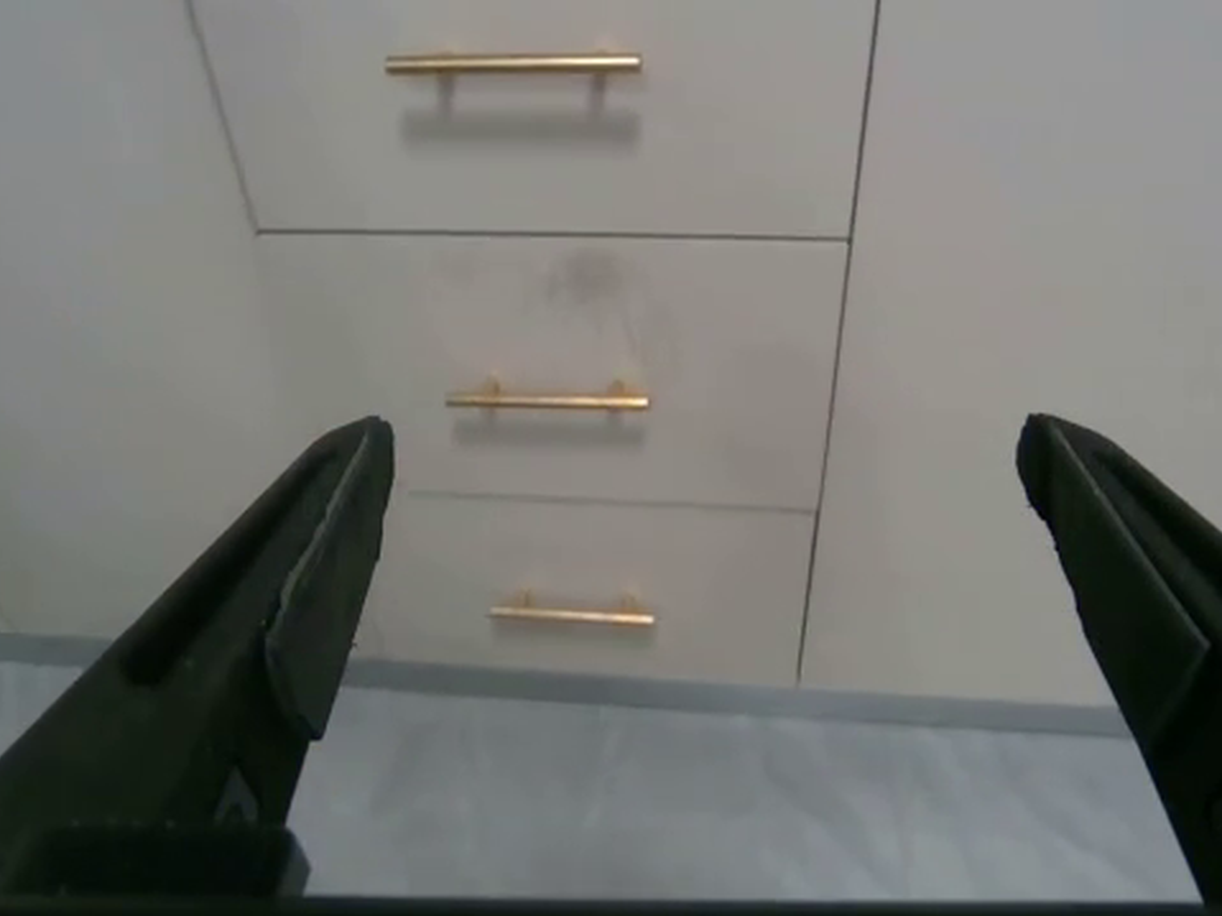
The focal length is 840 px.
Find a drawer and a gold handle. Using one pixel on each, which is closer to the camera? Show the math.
Drawer: at (700, 144), depth ≈ 55.6 cm
Gold handle: at (628, 616), depth ≈ 81.3 cm
Comparison: 55.6 < 81.3
Answer: drawer
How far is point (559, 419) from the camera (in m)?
0.70
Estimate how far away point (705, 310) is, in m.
0.63
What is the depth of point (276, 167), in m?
0.58
